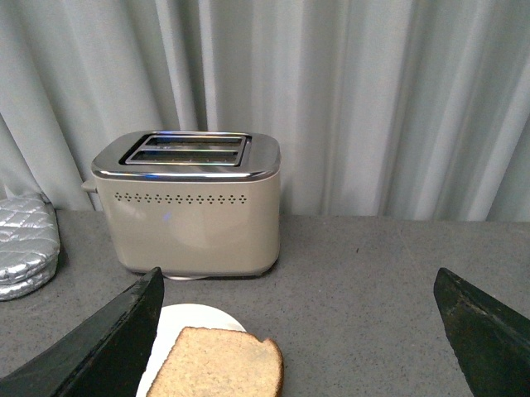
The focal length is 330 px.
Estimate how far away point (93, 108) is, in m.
0.585
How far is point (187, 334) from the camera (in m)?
0.398
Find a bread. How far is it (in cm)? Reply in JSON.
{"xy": [212, 363], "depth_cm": 35.9}
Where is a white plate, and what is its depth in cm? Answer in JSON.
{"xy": [188, 314], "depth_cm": 42.9}
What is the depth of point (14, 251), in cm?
49.4
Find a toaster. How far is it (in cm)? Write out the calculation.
Position in the image: (190, 198)
Edges: (101, 202), (278, 206)
Apparent size = sqrt((278 - 101)^2 + (206 - 202)^2) = 177 px
Real size ≈ 23.7 cm
Depth = focal length * real size / apparent size = 330 * 23.7 / 177 = 44.2 cm
